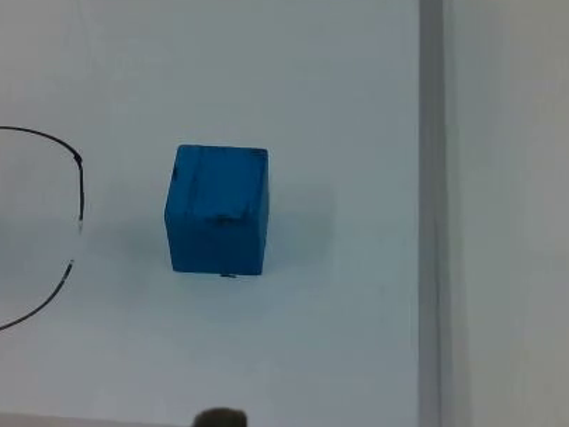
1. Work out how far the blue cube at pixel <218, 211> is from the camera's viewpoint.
Estimated at 42.3 centimetres.
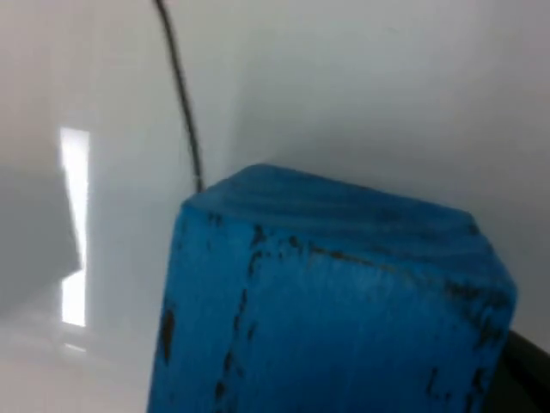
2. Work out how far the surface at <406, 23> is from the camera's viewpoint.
Estimated at 11.2 centimetres.
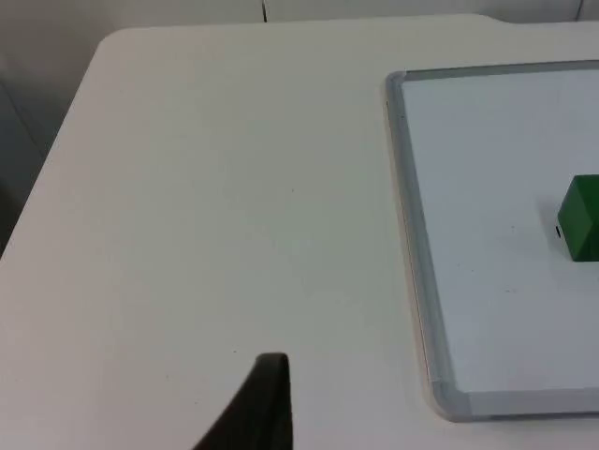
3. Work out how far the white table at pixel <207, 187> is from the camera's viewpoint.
Estimated at 54.6 centimetres.
